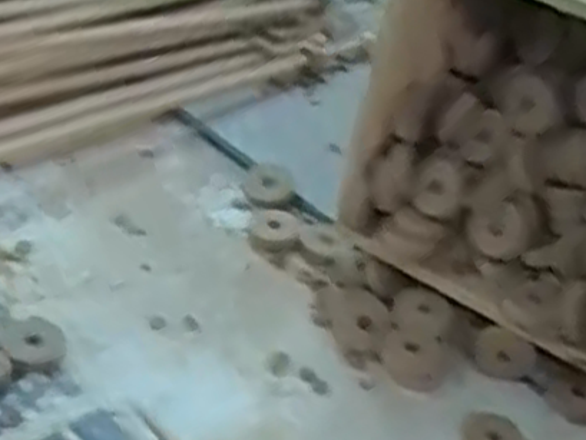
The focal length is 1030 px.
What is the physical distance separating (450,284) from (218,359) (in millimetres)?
148

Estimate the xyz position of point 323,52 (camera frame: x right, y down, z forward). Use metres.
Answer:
(0.025, -0.138, 0.854)

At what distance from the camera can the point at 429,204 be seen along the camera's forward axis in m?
0.639

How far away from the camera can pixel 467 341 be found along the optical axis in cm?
61.9

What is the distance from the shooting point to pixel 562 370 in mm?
619

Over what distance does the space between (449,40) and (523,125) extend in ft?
0.228

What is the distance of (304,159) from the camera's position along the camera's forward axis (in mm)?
785

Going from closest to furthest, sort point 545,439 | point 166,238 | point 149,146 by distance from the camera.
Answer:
point 545,439 → point 166,238 → point 149,146

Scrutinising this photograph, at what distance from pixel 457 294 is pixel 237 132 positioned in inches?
9.45

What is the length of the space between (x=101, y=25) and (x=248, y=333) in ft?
0.927

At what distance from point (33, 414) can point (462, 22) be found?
13.19 inches

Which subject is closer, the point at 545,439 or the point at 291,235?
the point at 545,439

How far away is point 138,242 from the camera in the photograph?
0.669 metres

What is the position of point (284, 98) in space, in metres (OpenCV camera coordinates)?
(-0.007, -0.096, 0.814)

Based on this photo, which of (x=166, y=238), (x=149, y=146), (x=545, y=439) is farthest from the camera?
(x=149, y=146)

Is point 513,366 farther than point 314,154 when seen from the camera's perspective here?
No

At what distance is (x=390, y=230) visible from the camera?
2.049 feet

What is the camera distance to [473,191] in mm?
609

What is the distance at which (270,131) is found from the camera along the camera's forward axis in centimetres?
79.6

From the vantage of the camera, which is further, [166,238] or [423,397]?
[166,238]

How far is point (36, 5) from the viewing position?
743 mm

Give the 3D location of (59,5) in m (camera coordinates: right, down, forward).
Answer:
(-0.169, -0.155, 0.751)

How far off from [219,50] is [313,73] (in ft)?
0.255
